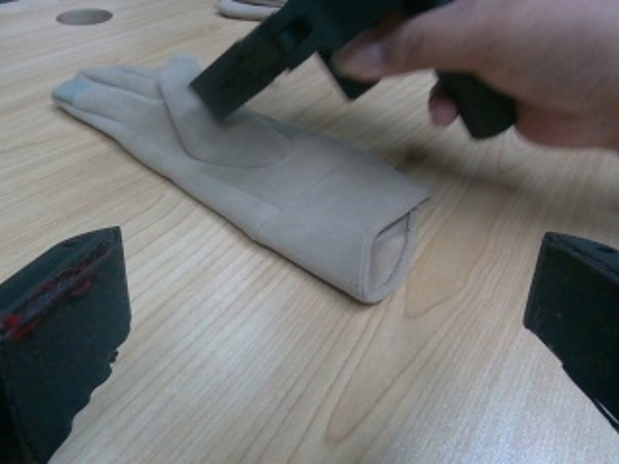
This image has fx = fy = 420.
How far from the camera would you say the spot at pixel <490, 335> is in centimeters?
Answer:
~16.6 centimeters.
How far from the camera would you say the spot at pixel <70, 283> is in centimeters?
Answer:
~6.8 centimeters.
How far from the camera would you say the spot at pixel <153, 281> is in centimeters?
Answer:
~16.9 centimeters.
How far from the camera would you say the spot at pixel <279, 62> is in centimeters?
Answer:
~17.4 centimeters.
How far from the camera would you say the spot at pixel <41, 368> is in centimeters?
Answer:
~6.2 centimeters.
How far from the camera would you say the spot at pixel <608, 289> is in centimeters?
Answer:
~7.1 centimeters.
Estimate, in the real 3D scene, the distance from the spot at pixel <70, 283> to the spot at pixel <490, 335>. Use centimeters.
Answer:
~15.0 centimeters.
